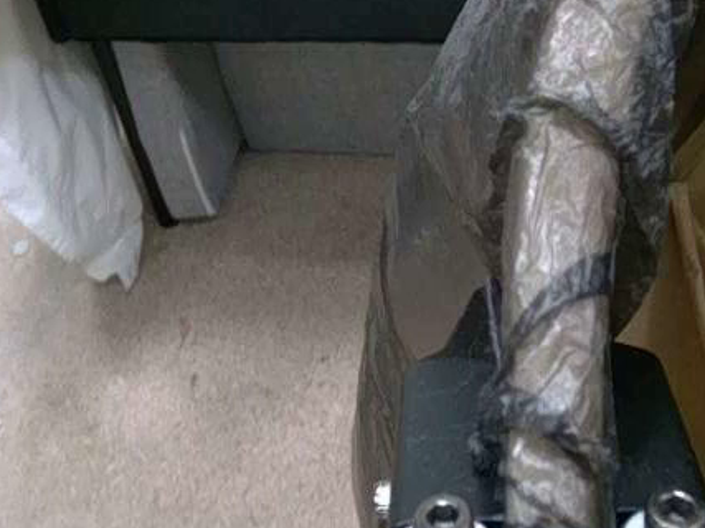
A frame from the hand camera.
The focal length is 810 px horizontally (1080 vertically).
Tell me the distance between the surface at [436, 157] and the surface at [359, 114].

~70.2 centimeters.

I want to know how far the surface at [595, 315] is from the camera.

~10.4 centimeters.

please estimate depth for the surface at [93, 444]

~73.7 centimeters.

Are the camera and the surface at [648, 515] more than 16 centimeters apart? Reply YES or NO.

NO.

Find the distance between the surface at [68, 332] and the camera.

~82.9 centimeters.

